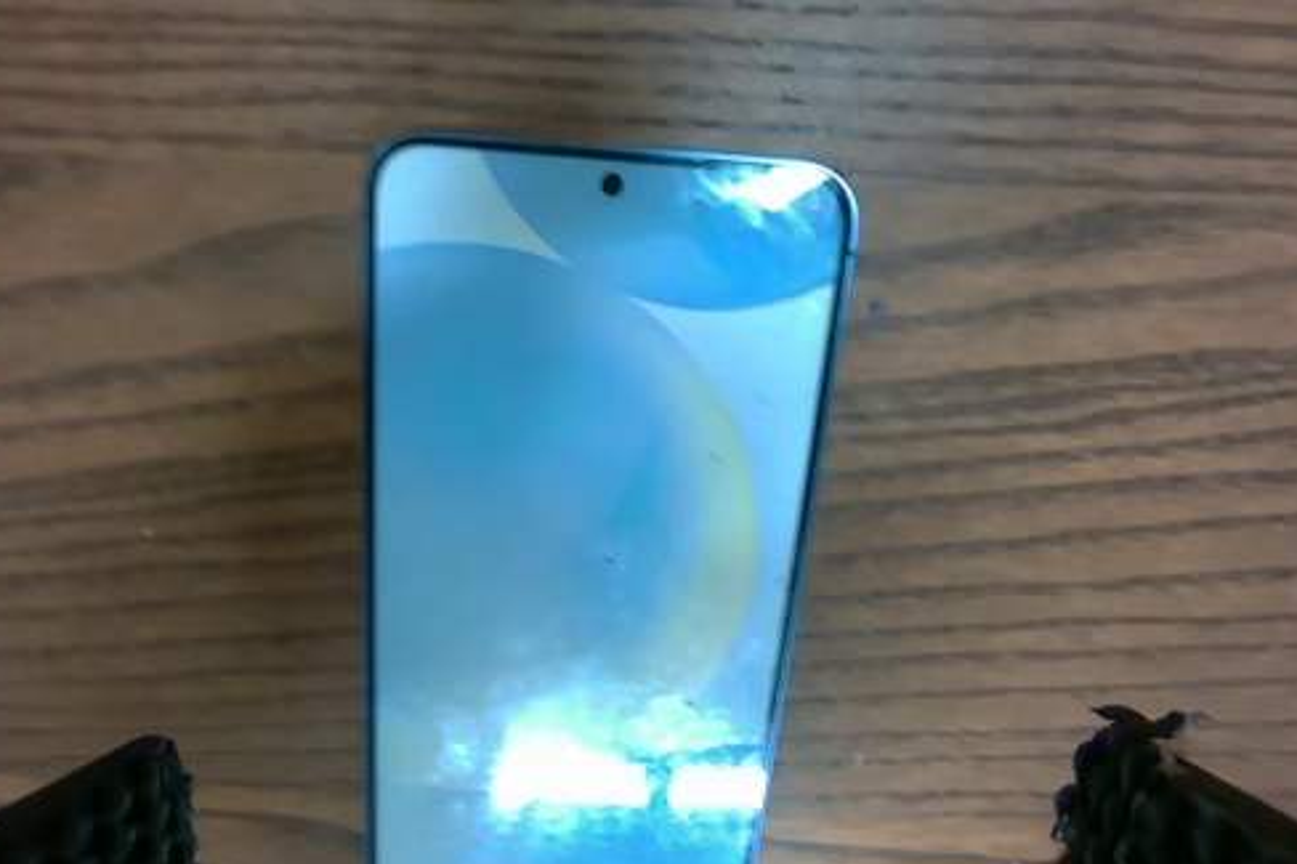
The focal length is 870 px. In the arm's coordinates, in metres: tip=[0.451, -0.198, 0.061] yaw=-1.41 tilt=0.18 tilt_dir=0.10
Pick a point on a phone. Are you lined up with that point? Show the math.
Phone: at (607, 283)
Where the gripper would land: (597, 588)
Error right in the image ≈ 0.001 m
Error up in the image ≈ 0.051 m
Image right, in the arm's axes = (cos(yaw), sin(yaw)) = (cos(-1.41), sin(-1.41)) = (0.160, -0.987)
Image up, in the arm's axes = (-sin(yaw), cos(yaw)) = (0.987, 0.160)
Move = error right × image right + error up × image up = 0.001 × (0.160, -0.987) + 0.051 × (0.987, 0.160) = (0.050, 0.007) m
Goal = tip + move = (0.451, -0.198) + (0.050, 0.007) = (0.501, -0.191) m
Distance to move = √(0.050² + 0.007²) = 0.050 m
Lined up (within 0.02 m)? 0.050 ≥ 0.02, so no
